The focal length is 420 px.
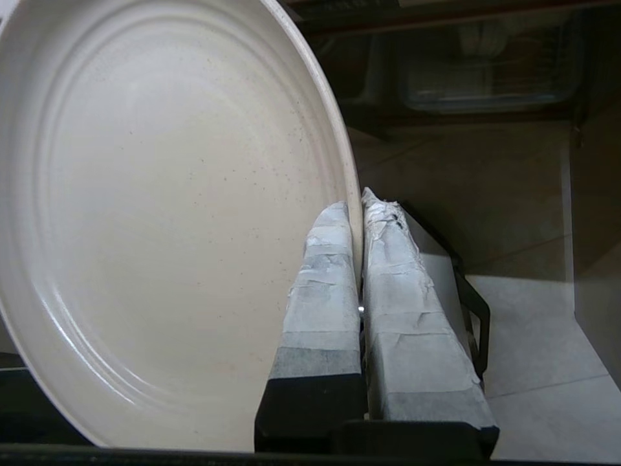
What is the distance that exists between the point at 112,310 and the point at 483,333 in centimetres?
79.6

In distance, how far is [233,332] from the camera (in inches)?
6.96

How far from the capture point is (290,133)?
15.0 centimetres

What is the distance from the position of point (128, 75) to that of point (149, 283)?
9.1cm

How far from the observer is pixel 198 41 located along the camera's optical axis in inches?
6.26

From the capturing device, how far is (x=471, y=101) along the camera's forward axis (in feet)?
2.398

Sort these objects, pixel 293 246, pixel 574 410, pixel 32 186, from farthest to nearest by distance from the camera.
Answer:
pixel 574 410 > pixel 32 186 > pixel 293 246

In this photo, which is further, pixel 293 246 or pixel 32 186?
pixel 32 186

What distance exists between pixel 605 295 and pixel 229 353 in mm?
642

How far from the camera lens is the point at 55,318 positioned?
0.207 meters

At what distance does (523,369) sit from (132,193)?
39.34 inches

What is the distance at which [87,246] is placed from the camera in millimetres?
203

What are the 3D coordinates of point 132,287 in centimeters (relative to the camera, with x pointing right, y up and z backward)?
(-8.4, -2.5, -19.7)

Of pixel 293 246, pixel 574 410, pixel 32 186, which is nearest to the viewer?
pixel 293 246

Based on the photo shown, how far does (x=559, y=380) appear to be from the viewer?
0.905 meters

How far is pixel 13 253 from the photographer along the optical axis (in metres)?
0.207

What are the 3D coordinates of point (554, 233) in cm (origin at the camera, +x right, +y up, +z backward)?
(51.8, -0.1, -86.7)

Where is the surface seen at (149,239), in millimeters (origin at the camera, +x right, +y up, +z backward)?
(-72, -3, -188)

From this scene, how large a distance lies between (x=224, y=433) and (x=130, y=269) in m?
0.085

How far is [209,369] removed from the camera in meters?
0.183

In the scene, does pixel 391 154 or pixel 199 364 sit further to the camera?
pixel 391 154

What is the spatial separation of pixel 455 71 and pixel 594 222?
0.339 meters

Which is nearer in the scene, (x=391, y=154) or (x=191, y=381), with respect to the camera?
(x=191, y=381)
